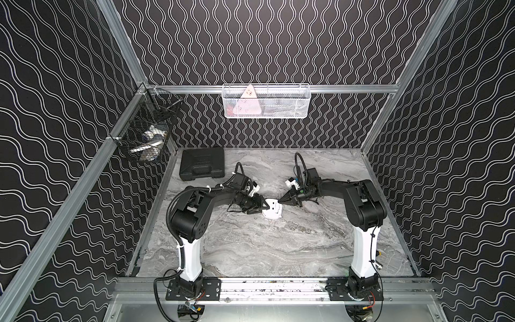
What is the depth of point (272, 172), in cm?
112.1
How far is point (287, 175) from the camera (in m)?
1.093
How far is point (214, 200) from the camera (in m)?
0.556
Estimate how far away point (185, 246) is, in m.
0.561
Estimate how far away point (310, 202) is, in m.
1.007
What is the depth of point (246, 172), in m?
1.135
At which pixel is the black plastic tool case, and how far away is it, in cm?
(195, 163), 109.2 cm
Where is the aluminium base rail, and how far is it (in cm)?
(233, 289), 77.2 cm
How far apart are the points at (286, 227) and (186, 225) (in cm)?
51.6
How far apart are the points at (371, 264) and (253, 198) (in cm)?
49.1
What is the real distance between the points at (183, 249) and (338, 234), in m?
0.666
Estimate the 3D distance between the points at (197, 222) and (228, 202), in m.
0.200
